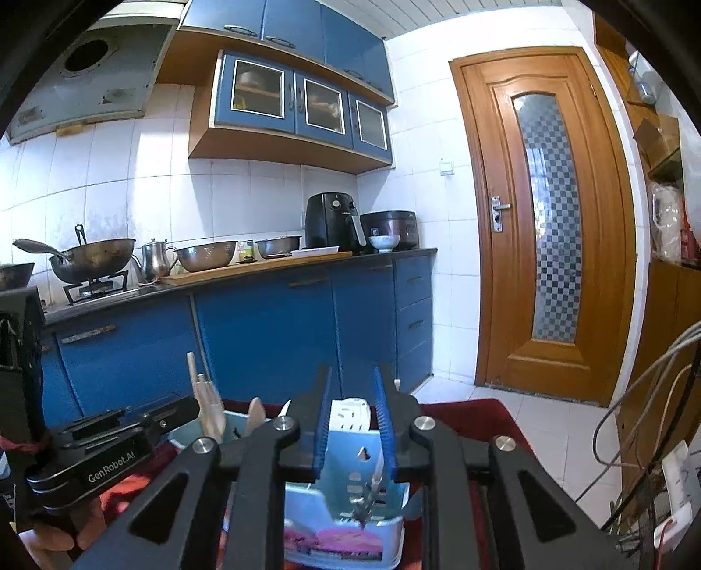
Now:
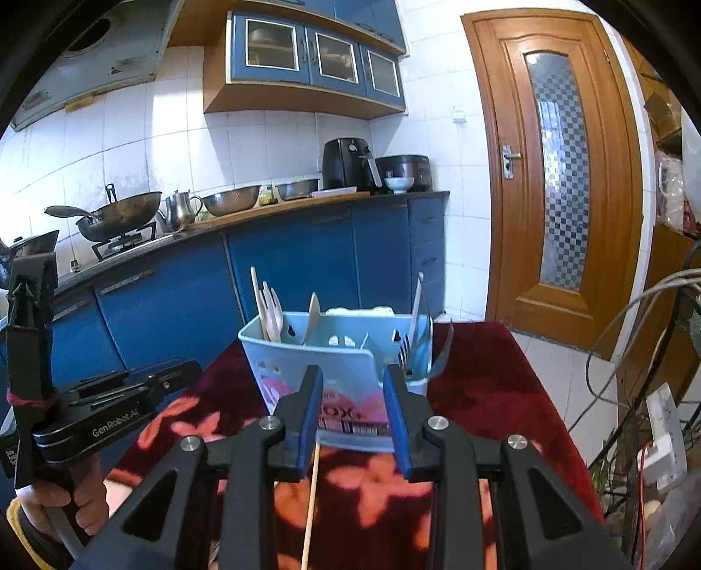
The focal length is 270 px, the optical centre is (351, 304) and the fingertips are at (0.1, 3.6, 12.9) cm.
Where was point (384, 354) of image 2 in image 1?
[348, 472]
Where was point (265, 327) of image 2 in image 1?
[206, 426]
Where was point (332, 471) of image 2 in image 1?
out of view
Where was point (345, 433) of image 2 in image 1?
[304, 553]
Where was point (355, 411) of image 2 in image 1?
[310, 540]
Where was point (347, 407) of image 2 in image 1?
[300, 536]
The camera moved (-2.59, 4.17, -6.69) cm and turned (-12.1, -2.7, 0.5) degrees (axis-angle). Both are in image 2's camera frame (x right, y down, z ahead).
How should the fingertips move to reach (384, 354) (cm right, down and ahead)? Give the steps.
In image 1: (348, 472)
Lens distortion: too large to triangulate
Estimated depth ≈ 28.5 cm
Right of the camera = (x - centre x) · depth / focal length = (384 - 351) · 28.5 / 270 = 3.5 cm
Down from the camera = (y - centre y) · depth / focal length = (354 - 304) · 28.5 / 270 = 5.3 cm
Offset = (right, down, depth) - fingertips = (3.5, 5.3, 28.5) - (0.1, 3.6, 12.9) = (3.4, 1.7, 15.6) cm
If I closed now, would that point be between the fingertips? no
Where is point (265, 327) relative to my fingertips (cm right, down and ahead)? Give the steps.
In image 1: (206, 426)
Lens distortion: too large to triangulate
Estimated depth ≈ 30.2 cm
Right of the camera ≈ -10.0 cm
Down from the camera ≈ 2.6 cm
Offset = (right, down, depth) - fingertips = (-10.0, 2.6, 30.2) - (0.1, 3.6, 12.9) = (-10.1, -1.0, 17.3) cm
If I closed now, would that point be between the fingertips? no
